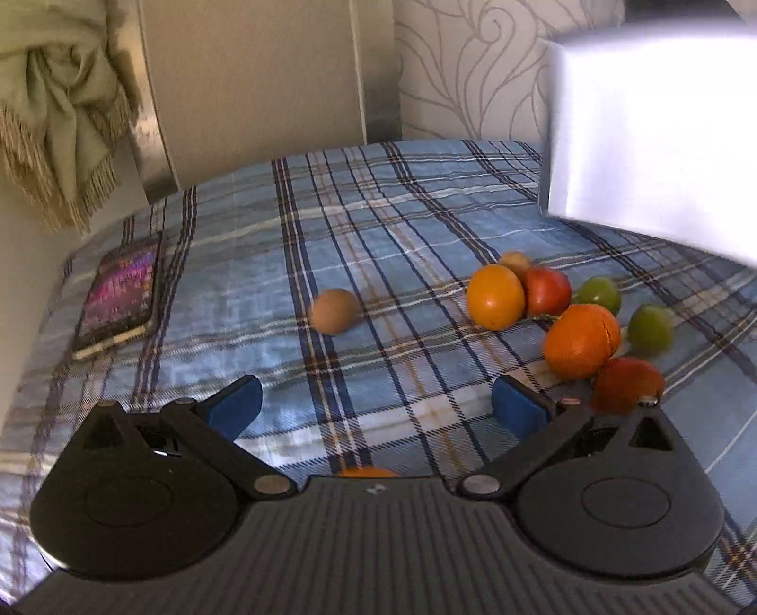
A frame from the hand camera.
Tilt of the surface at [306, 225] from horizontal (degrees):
0 degrees
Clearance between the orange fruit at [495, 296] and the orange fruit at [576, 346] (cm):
2.3 cm
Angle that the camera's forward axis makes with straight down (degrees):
49 degrees
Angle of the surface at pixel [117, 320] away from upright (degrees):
89 degrees
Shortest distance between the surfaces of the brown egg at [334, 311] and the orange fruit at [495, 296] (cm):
5.7 cm
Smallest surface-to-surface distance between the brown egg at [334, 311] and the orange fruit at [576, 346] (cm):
9.6 cm
